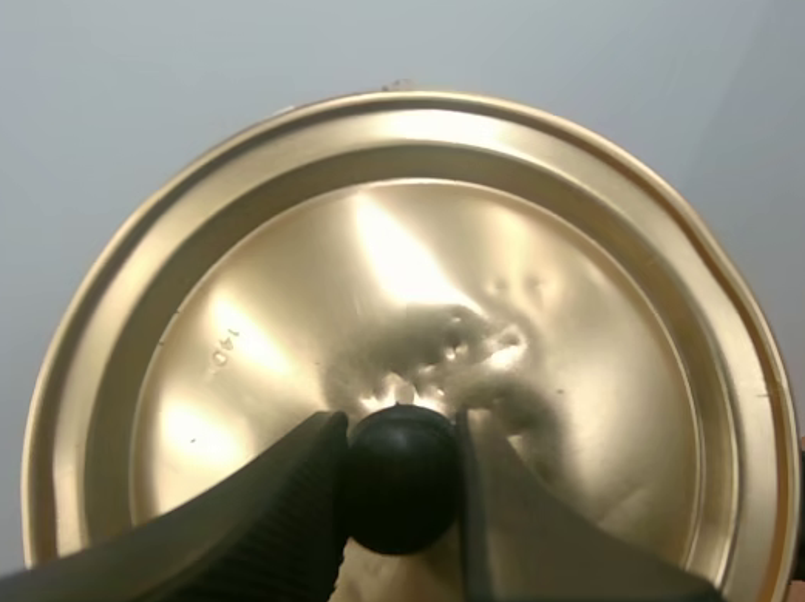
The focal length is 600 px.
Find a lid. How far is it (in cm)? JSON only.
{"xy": [441, 250], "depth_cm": 14.6}
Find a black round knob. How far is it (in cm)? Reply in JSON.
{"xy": [399, 485], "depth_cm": 11.7}
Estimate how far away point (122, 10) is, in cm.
35.0
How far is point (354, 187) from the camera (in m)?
0.149
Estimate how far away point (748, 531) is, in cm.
13.1
